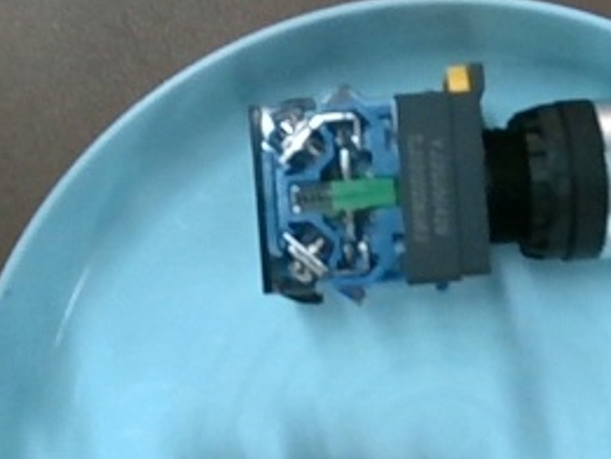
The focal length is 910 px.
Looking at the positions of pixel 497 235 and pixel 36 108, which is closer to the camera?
pixel 497 235

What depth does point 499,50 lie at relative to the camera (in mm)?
169

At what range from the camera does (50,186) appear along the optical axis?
186 millimetres

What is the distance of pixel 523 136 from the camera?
6.26 inches

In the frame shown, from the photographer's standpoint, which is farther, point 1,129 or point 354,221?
point 1,129

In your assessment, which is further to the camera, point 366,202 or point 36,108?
point 36,108

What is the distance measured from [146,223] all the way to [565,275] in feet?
0.276

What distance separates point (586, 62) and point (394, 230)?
50 millimetres

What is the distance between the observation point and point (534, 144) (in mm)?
157

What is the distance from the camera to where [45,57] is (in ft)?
0.608

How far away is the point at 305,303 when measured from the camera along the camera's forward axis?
0.542ft

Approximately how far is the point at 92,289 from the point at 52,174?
25mm

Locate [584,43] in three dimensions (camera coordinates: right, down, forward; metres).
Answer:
(0.051, -0.034, 0.166)

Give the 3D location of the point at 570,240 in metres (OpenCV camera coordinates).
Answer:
(0.047, 0.002, 0.158)

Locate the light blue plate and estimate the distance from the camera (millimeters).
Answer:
(108,296), 181 millimeters

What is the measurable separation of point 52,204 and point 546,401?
0.342 ft

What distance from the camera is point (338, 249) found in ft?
0.516

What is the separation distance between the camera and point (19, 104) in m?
0.186
